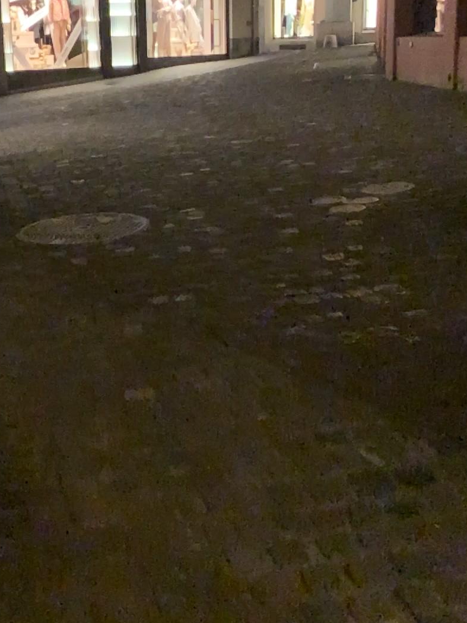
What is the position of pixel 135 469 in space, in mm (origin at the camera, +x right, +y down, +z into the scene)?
(-258, 414, 2510)

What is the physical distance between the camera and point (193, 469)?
2515mm

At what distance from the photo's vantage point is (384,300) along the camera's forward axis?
355cm

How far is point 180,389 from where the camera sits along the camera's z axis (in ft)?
9.62

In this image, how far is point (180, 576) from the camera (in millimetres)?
2118

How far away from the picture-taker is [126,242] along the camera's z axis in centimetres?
448

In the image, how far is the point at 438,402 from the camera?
282 cm

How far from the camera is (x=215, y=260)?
4.14 meters

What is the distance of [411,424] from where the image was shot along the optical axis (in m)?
2.70

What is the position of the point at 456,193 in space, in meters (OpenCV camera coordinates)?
(1.13, -0.61, 4.91)

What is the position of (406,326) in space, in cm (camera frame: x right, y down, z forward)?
(59, 5, 331)

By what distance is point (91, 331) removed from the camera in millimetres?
3395
